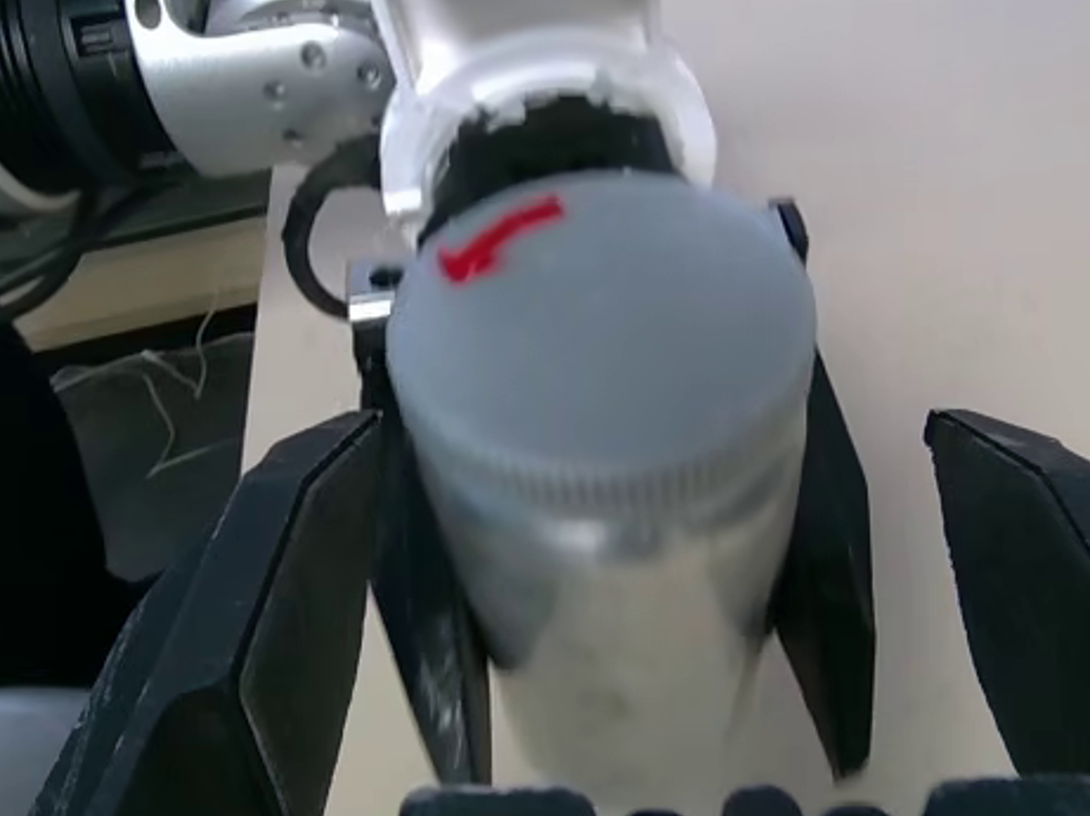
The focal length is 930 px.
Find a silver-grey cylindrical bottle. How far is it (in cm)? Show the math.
Location: (601, 332)
Endpoints: (446, 539), (805, 419)
Apparent span = sqrt((805 - 446)^2 + (539 - 419)^2) = 379 px
True span ≈ 4.8 cm
Distance = focal length * true span / apparent span = 930 * 4.8 / 379 = 11.8 cm
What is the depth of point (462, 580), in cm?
13.1
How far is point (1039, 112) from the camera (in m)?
0.399
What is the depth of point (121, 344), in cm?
120.5
